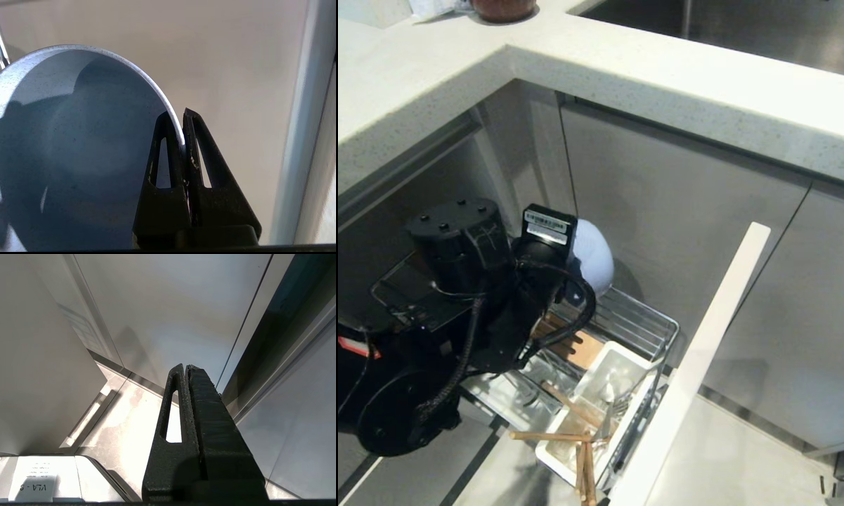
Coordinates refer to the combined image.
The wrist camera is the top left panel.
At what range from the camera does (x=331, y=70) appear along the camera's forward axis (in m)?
0.169

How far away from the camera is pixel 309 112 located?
0.185 metres

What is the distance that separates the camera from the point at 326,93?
17.4 cm

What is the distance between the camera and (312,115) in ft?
0.608

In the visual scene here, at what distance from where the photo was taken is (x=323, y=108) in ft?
0.588

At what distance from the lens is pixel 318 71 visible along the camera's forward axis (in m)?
0.171
